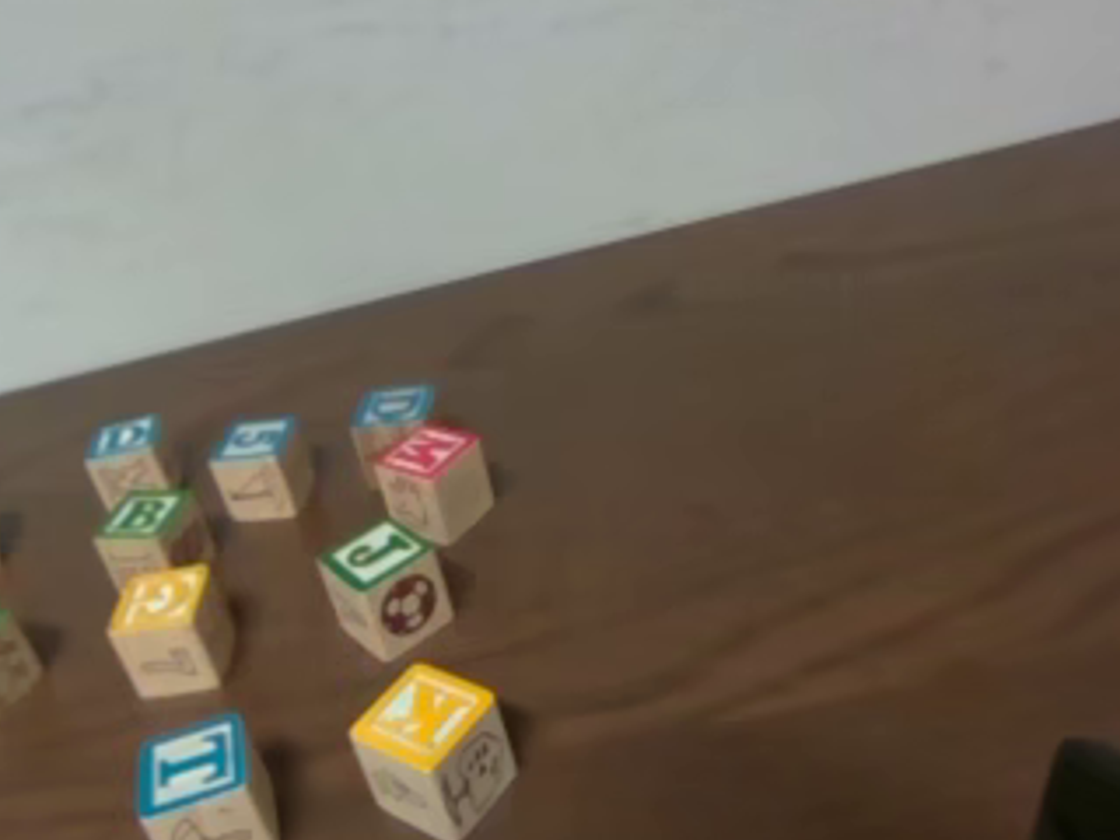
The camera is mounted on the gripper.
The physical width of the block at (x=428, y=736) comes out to 4 centimeters.
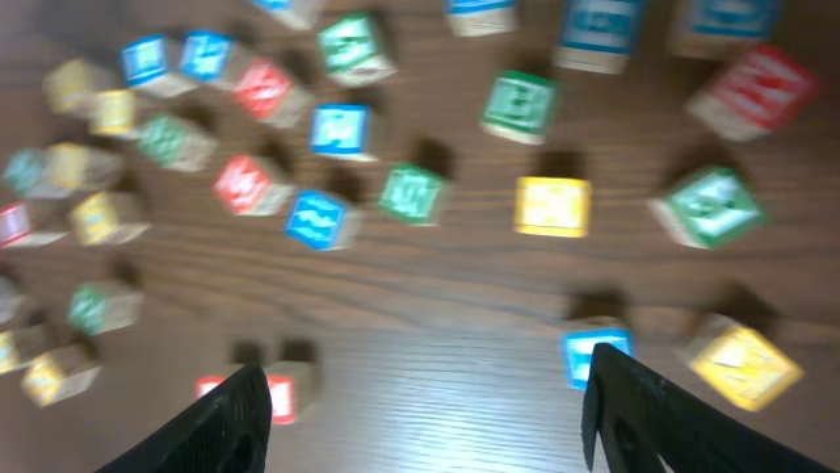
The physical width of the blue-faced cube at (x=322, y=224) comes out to 4 centimeters.
